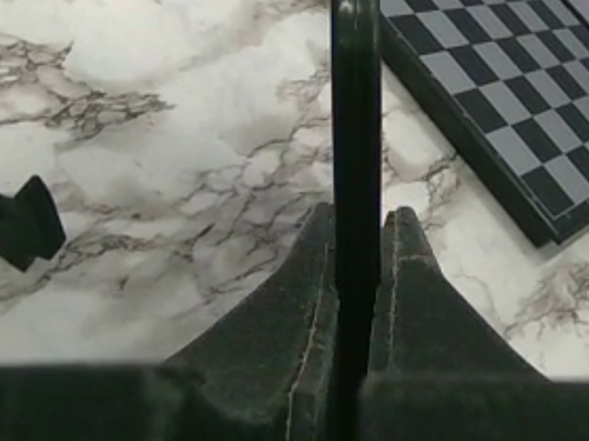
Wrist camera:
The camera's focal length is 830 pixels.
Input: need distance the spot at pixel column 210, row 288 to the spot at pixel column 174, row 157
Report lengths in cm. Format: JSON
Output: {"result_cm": 7.3}
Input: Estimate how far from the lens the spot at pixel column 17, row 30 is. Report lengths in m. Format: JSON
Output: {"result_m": 0.409}
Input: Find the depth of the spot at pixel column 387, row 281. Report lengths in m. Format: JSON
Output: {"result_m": 0.105}
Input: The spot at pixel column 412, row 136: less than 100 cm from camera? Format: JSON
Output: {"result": true}
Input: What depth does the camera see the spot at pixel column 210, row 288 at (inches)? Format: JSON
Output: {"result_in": 14.8}
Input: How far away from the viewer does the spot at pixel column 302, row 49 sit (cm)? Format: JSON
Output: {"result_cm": 52.3}
